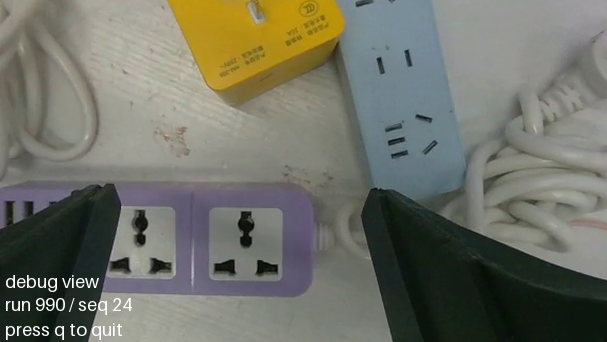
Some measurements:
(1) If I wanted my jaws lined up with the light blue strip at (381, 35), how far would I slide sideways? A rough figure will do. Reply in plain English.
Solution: Taken left-right from the claw, the light blue strip at (381, 35) is located 6cm to the right.
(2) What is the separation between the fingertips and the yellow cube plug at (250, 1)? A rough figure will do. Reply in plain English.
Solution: The yellow cube plug at (250, 1) sits 8cm from the gripper's fingertips.
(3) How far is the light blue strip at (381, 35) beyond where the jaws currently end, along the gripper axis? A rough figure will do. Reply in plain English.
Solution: The gripper's remaining advance to be level with the light blue strip at (381, 35) is 8cm.
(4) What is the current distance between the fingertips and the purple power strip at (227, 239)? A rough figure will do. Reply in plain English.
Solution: Distance from the claw tips to the purple power strip at (227, 239) is estimated at 7cm.
